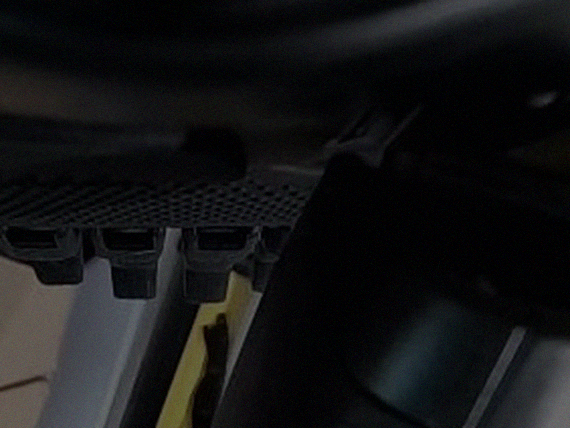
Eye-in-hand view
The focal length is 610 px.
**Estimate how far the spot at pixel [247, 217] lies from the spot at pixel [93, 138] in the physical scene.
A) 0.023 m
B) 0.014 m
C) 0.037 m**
C)

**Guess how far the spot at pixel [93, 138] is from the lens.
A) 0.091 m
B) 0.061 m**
B)

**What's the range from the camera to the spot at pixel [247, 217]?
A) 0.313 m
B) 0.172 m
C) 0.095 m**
C)

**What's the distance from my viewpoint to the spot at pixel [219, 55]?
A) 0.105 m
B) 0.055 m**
B)

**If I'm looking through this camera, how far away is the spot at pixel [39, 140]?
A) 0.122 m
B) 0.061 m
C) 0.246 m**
B)

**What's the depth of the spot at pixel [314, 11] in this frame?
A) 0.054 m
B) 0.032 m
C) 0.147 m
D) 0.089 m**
A)

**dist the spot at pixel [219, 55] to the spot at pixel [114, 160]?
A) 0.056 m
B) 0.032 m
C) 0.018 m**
C)

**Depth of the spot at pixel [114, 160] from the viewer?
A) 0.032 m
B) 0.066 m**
B)

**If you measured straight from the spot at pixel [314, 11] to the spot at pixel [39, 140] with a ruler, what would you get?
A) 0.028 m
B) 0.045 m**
A)

